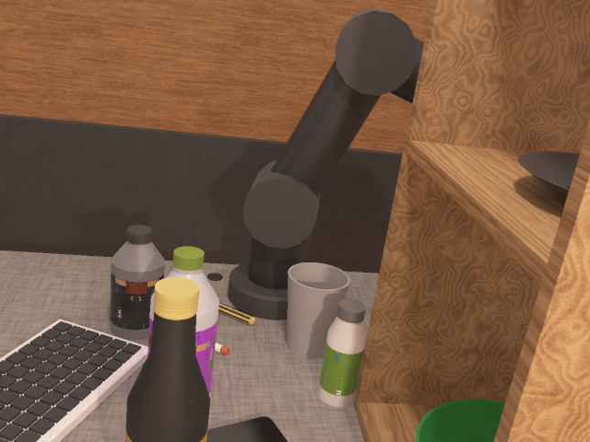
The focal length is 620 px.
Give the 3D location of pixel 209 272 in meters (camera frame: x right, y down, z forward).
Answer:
(-0.134, 0.080, 0.973)

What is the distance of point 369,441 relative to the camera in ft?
2.071

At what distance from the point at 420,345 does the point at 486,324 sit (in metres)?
0.074

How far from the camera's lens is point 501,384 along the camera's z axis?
2.291ft

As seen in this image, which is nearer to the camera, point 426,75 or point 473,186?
point 473,186

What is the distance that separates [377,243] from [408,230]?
625mm

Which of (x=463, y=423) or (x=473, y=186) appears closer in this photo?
(x=473, y=186)

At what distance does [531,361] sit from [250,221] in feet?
1.719

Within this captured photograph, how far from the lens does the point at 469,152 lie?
0.567 meters

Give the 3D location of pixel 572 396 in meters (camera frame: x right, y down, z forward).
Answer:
(0.156, 0.099, 0.347)

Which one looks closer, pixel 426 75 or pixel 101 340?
pixel 426 75

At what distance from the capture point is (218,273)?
3.170 ft

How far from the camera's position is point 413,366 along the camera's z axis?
678 millimetres

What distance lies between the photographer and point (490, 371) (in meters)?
0.691

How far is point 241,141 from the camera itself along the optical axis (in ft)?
3.697

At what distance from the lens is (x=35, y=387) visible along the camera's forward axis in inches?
25.04

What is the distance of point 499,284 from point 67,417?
456mm

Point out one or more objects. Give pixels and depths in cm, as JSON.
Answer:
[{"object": "cup", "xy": [312, 306], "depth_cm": 74.3}, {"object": "bottle", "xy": [343, 354], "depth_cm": 67.3}]
